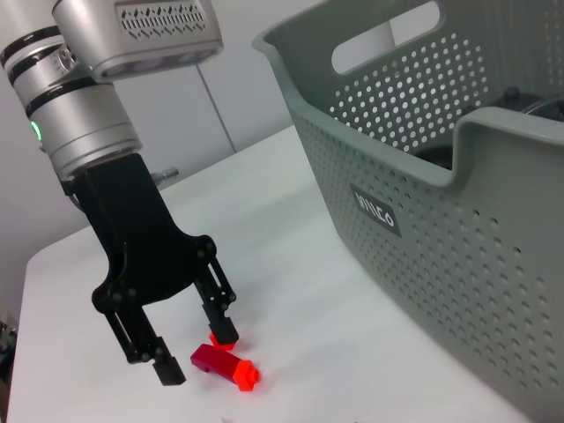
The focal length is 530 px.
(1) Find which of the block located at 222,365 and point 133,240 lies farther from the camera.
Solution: block located at 222,365
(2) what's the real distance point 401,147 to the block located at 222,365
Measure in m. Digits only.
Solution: 0.267
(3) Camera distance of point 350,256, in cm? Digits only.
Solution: 46.6
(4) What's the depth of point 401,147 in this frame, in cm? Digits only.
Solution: 51.7
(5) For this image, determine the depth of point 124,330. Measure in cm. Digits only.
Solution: 33.1
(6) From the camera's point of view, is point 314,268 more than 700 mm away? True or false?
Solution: False
